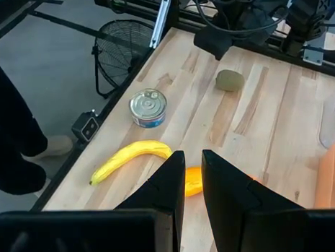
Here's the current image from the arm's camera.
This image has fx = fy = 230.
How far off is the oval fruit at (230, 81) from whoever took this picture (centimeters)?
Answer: 59.0 centimeters
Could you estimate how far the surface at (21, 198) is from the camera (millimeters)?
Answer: 1319 millimeters
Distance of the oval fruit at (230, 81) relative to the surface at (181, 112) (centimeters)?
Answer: 15.3 centimeters
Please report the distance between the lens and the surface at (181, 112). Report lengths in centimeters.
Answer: 56.4 centimeters
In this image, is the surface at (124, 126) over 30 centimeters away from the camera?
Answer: Yes
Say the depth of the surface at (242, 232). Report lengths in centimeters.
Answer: 6.1 centimeters
